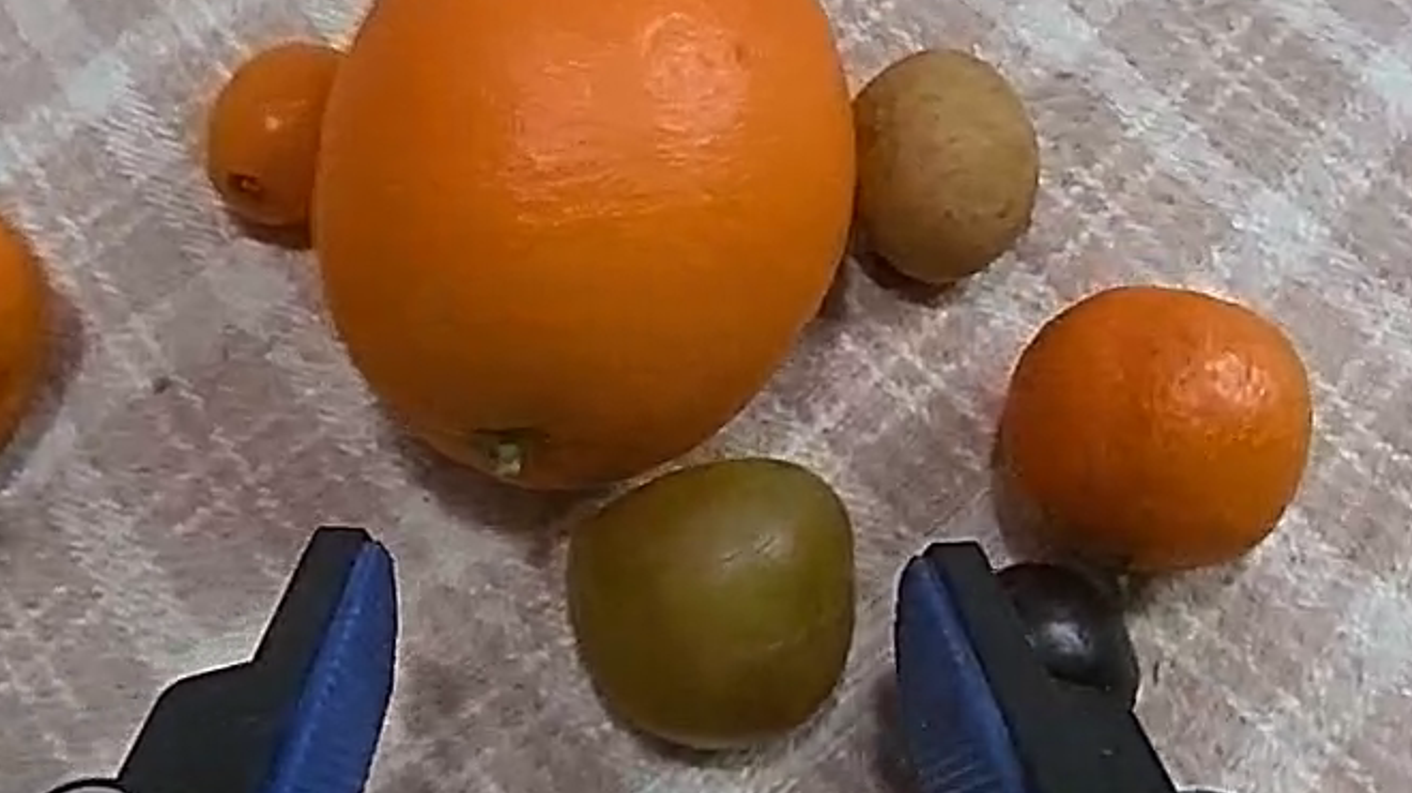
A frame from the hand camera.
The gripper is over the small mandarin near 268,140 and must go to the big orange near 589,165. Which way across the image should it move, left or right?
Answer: Right.
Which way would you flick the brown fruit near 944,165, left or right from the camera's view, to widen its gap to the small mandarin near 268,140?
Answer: Right.
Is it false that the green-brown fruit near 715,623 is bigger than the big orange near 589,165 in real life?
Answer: Yes.
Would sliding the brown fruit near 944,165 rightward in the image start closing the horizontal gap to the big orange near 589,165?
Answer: No.
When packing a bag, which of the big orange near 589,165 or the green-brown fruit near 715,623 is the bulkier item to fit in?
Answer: The big orange.
